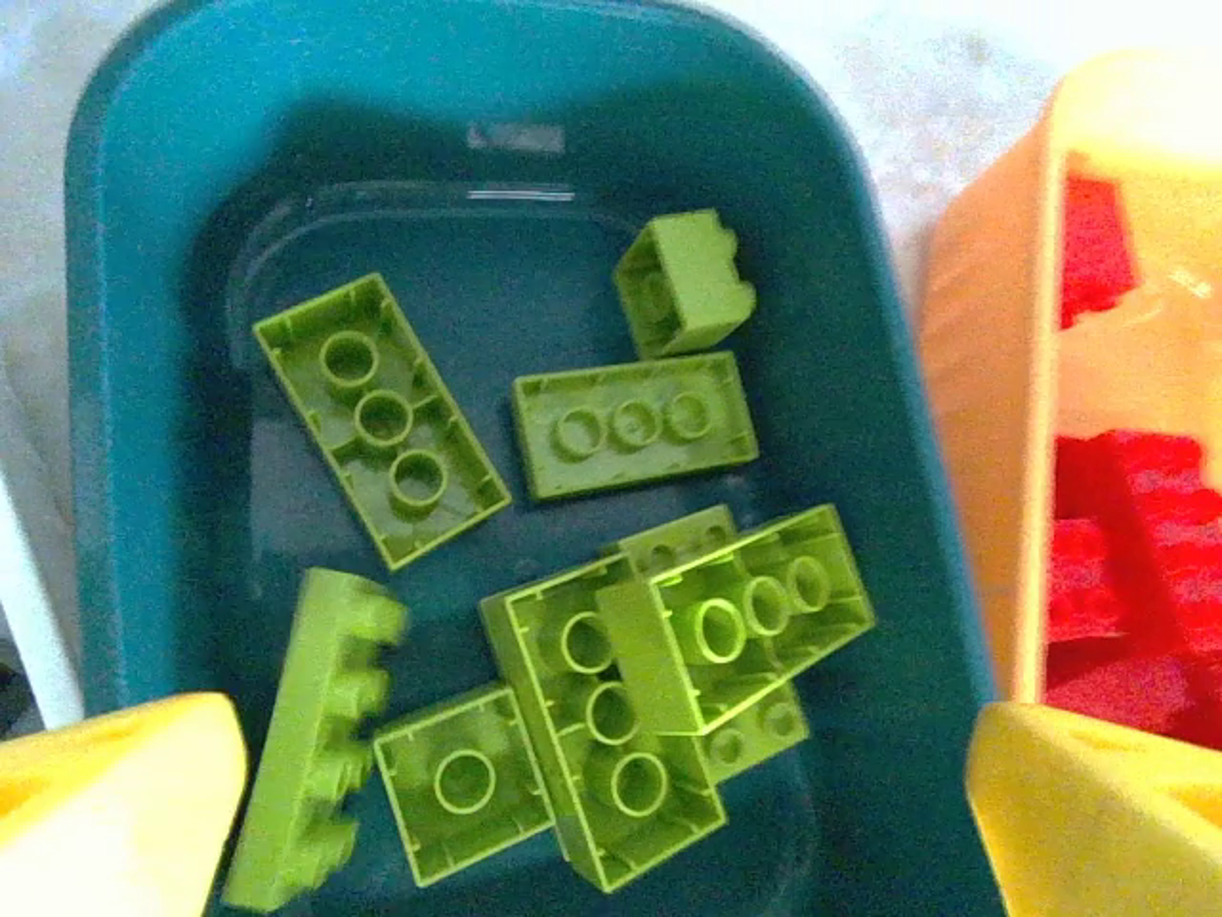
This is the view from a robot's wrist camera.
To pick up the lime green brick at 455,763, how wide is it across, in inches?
Approx. 1.2in.
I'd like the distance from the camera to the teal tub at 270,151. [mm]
Approx. 174mm.
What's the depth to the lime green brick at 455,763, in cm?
Approx. 16.1cm.
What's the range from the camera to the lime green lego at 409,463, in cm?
Approx. 17.5cm.
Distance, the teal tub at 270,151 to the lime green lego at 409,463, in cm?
Approx. 8.0cm.
